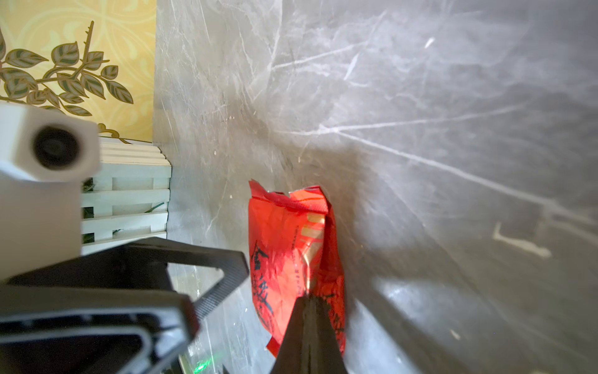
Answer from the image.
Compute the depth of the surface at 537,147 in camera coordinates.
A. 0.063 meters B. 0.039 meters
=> A
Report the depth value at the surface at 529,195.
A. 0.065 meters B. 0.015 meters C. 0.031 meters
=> A
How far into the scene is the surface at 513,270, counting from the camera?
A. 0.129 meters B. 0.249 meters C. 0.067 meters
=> C
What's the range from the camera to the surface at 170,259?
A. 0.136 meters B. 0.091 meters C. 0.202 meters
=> A
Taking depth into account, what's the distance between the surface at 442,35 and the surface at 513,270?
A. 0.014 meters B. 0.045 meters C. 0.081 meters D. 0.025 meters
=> C
